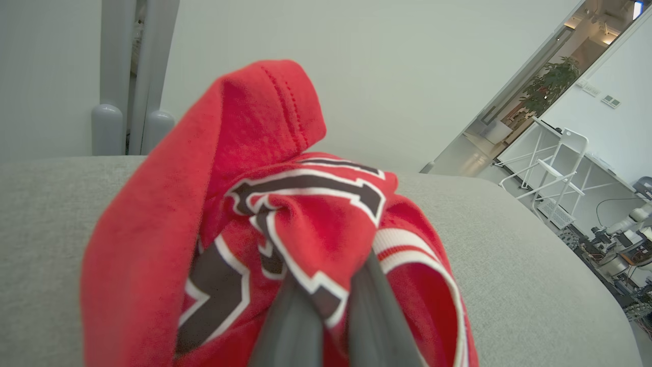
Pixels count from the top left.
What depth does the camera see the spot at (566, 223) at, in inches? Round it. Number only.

85

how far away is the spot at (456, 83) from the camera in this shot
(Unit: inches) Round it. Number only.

27

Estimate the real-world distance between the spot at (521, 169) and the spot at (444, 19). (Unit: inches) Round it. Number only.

106

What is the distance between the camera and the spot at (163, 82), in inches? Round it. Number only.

14

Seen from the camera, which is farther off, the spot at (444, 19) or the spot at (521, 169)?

spot at (521, 169)

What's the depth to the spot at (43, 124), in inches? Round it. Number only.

13

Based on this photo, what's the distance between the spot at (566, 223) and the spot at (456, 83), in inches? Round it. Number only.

93

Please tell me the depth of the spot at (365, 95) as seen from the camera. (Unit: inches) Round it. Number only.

22

